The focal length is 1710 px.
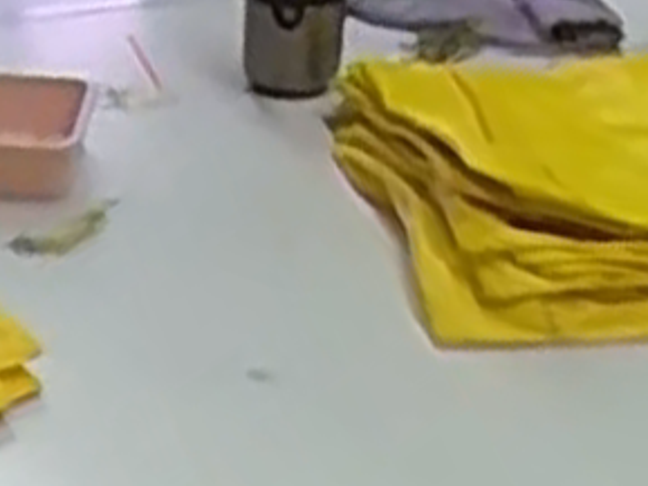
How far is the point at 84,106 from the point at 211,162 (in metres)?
0.100

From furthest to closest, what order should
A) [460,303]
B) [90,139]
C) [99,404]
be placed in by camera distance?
[90,139] → [460,303] → [99,404]

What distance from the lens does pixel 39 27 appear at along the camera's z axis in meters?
1.692

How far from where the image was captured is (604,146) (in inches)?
45.89

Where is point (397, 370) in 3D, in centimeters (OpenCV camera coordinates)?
(4.1, 7.2, 98.0)

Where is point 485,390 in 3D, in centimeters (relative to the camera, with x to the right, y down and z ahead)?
(8.9, 8.3, 97.5)

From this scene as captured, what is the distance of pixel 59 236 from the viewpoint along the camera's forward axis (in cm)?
111.4

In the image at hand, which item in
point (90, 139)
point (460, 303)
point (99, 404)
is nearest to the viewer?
point (99, 404)

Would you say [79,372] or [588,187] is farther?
[588,187]

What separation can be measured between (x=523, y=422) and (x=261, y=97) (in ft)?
1.569

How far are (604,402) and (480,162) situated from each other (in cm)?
17.6

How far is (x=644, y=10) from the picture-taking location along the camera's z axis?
1853 millimetres

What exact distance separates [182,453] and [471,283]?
0.239 m

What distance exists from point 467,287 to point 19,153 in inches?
13.15

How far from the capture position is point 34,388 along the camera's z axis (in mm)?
924

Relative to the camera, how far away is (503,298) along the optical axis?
1.033m

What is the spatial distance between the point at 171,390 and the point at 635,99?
0.505m

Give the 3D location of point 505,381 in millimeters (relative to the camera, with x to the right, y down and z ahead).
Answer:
(101, 79, 985)

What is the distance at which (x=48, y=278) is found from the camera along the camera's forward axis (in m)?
1.069

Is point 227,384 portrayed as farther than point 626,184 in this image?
No

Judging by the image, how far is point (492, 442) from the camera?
920 millimetres

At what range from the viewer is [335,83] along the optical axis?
1336mm

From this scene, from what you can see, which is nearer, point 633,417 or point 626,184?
point 633,417
